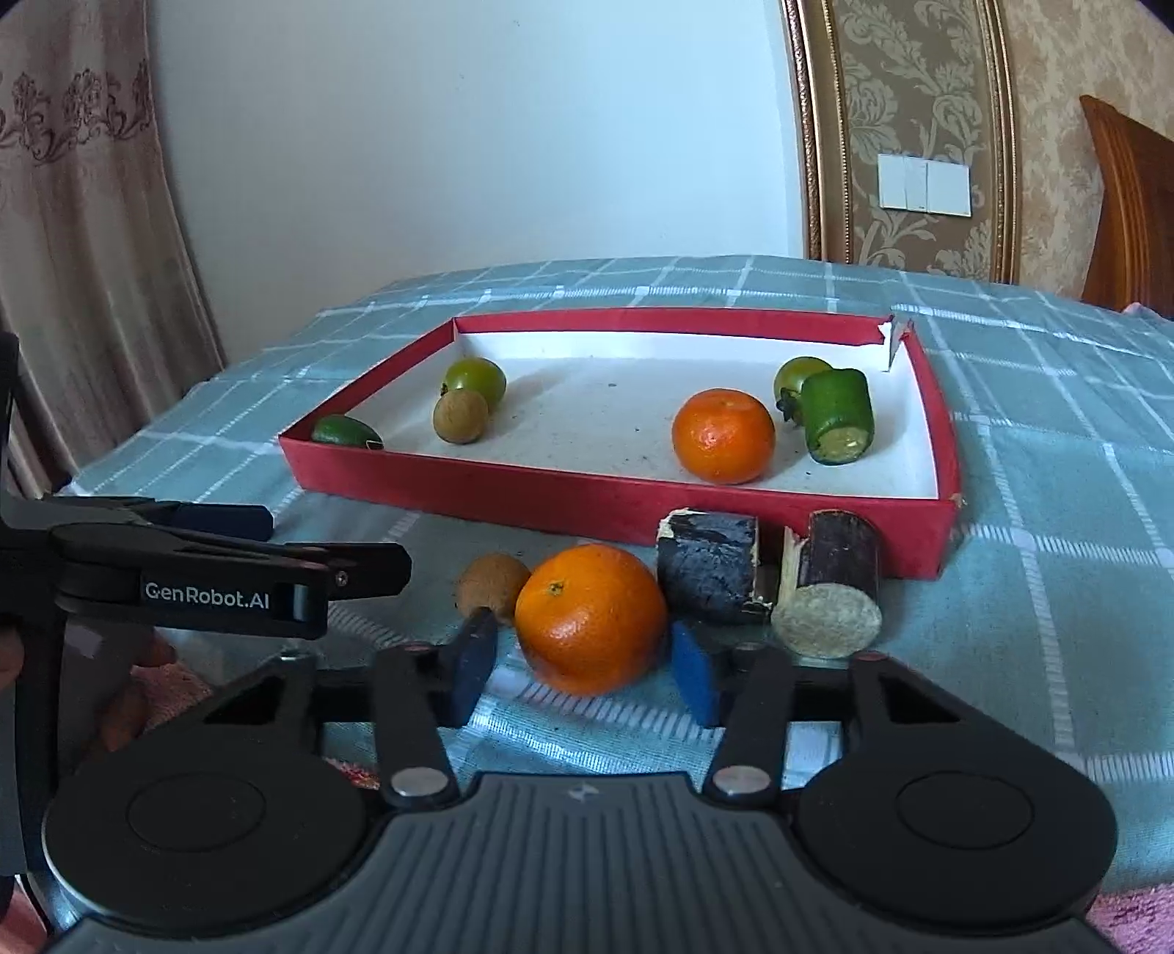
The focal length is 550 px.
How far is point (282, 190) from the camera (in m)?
0.84
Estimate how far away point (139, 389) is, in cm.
84.5
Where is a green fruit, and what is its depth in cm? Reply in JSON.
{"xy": [483, 376], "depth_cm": 29.7}
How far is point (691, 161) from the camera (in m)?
0.76
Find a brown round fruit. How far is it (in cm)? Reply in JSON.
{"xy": [462, 412], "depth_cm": 27.3}
